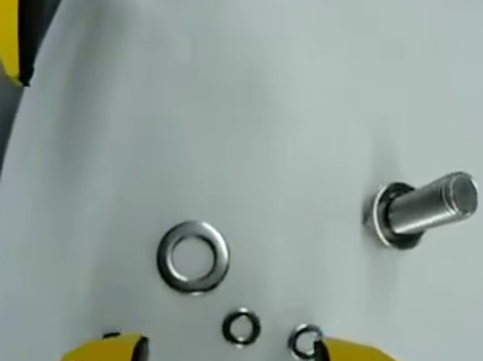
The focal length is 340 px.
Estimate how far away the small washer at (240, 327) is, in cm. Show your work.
Real span: about 1.9 cm
Edge pixels: (221, 327), (261, 327)
Apparent span = 261 - 221 = 40 px
Distance = focal length * real span / apparent span = 340 * 1.9 / 40 = 16.1 cm
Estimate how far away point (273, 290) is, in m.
0.159
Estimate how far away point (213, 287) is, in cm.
15.9
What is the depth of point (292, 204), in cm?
16.8
